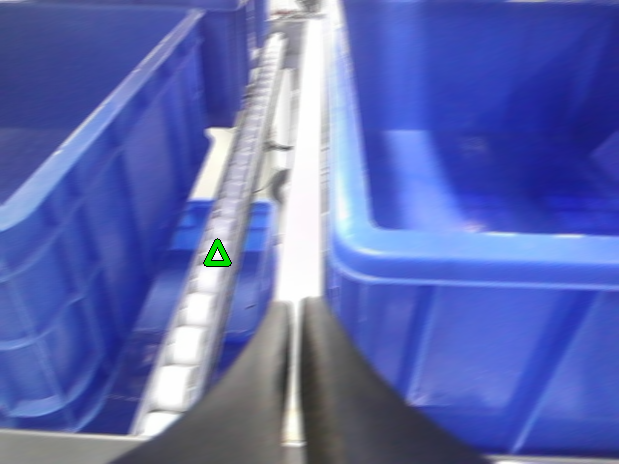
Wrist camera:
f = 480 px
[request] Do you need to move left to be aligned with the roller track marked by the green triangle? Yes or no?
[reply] yes
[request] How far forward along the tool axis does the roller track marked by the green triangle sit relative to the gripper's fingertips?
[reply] 256 mm
